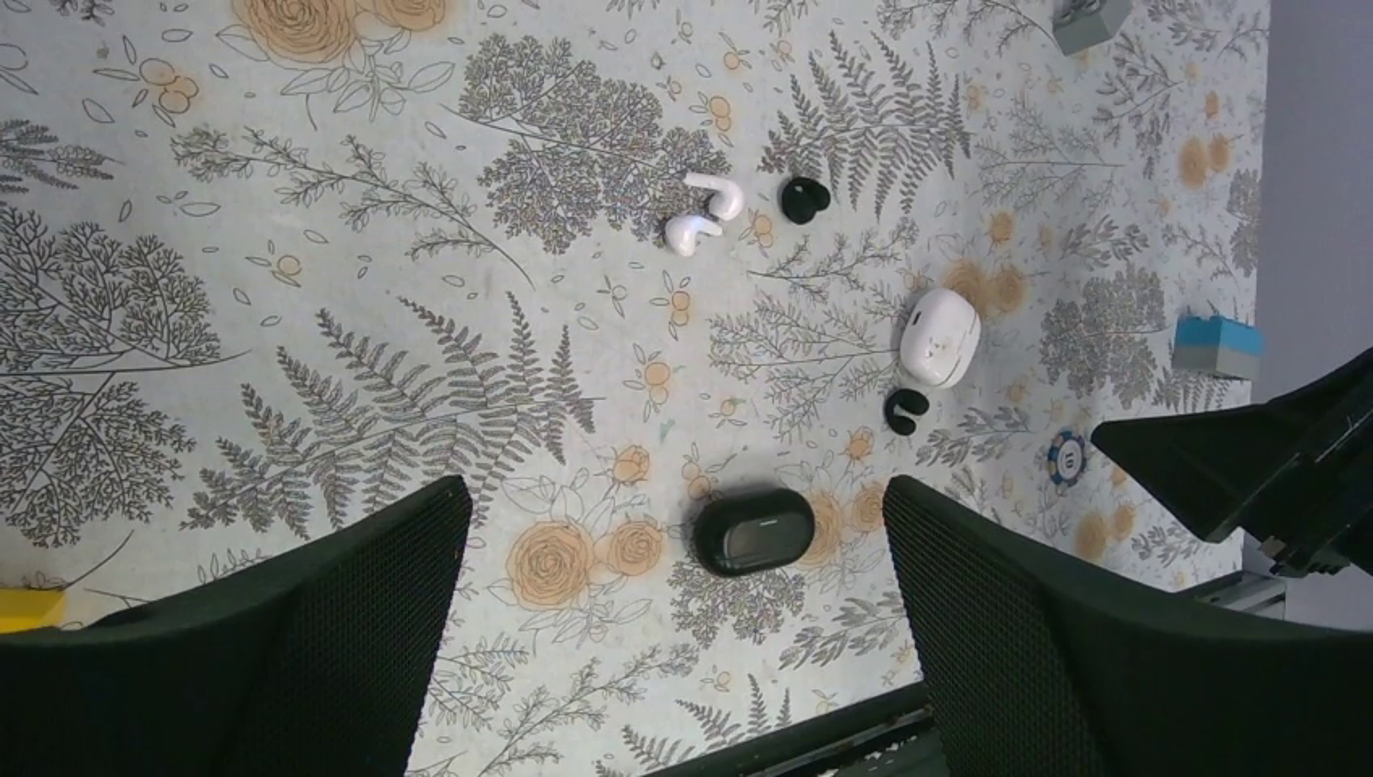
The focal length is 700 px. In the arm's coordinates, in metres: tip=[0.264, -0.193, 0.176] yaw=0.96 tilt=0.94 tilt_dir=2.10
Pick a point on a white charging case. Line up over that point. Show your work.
White charging case: at (941, 332)
Spot straight below the gripper: (491, 423)
Gap right in the picture ≈ 0.240 m
Gap up in the picture ≈ 0.042 m
Picture right, in the arm's axes = (cos(yaw), sin(yaw)) = (cos(0.96), sin(0.96)) = (0.574, 0.819)
Picture up, in the arm's axes = (-sin(yaw), cos(yaw)) = (-0.819, 0.574)
Move = gap right × picture right + gap up × picture up = 0.240 × (0.574, 0.819) + 0.042 × (-0.819, 0.574) = (0.103, 0.221) m
Target = tip + move = (0.264, -0.193) + (0.103, 0.221) = (0.367, 0.028) m
Length of the move = √(0.103² + 0.221²) = 0.244 m
Lined up before the move (within 0.02 m)? 0.244 ≥ 0.02, so no
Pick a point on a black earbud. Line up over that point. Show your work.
Black earbud: at (902, 397)
Spot straight below the gripper: (491, 423)
Gap right in the picture ≈ 0.228 m
Gap up in the picture ≈ 0.006 m
Picture right, in the arm's axes = (cos(yaw), sin(yaw)) = (cos(0.96), sin(0.96)) = (0.574, 0.819)
Picture up, in the arm's axes = (-sin(yaw), cos(yaw)) = (-0.819, 0.574)
Move = gap right × picture right + gap up × picture up = 0.228 × (0.574, 0.819) + 0.006 × (-0.819, 0.574) = (0.126, 0.190) m
Target = tip + move = (0.264, -0.193) + (0.126, 0.190) = (0.390, -0.003) m
Length of the move = √(0.126² + 0.190²) = 0.228 m
Lined up before the move (within 0.02 m)? 0.228 ≥ 0.02, so no
